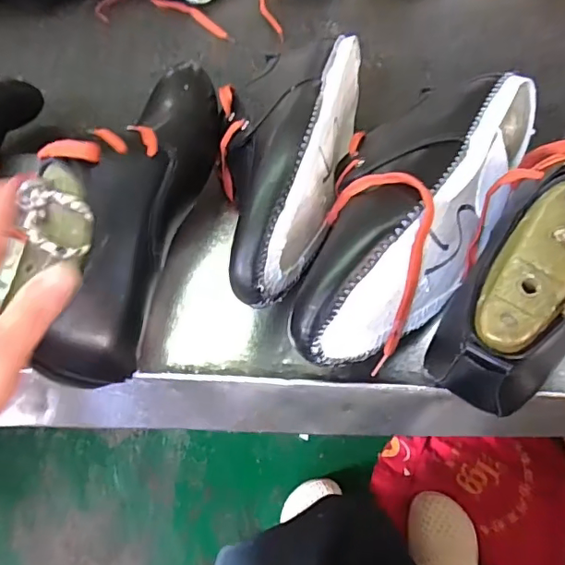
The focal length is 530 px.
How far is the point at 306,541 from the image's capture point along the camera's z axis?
51.9cm

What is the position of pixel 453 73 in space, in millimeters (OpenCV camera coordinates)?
(186, -227, 572)

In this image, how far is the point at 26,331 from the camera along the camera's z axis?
0.284m

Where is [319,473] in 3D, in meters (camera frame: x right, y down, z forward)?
(0.070, 0.354, 0.978)

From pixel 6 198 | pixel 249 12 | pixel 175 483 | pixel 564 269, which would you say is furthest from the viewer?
pixel 175 483

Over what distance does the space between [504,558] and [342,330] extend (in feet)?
2.516

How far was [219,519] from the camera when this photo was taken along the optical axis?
37.80 inches

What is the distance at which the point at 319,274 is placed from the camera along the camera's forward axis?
32.0 centimetres

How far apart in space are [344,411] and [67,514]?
0.805 metres

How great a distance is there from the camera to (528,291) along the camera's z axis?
291 millimetres

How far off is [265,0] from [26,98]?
0.337 meters

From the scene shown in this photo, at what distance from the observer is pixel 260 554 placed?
48.0 centimetres

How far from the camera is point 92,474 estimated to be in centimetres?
100.2

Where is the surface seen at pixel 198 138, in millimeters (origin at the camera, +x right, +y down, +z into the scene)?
(-66, -114, 417)

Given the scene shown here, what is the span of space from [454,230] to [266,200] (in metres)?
0.131

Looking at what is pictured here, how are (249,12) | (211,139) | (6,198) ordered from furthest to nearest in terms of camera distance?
(249,12) → (211,139) → (6,198)

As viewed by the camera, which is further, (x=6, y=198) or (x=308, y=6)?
(x=308, y=6)

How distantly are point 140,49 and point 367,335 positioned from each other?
1.679 ft

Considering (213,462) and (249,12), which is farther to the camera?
(213,462)

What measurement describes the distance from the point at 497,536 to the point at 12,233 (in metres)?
0.894

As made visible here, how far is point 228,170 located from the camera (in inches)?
16.76

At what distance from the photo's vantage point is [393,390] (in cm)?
35.4

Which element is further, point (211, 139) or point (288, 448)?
point (288, 448)
